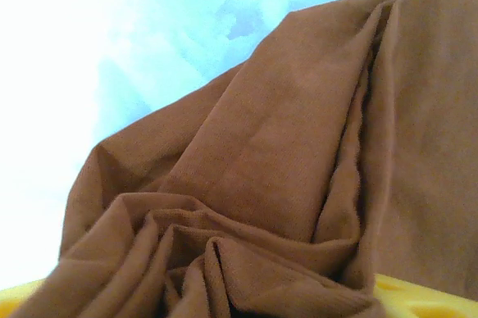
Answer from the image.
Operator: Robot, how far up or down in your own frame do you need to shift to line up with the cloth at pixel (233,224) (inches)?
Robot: Up 0.5 in.
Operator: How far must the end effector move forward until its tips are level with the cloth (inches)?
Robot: 0.4 in.
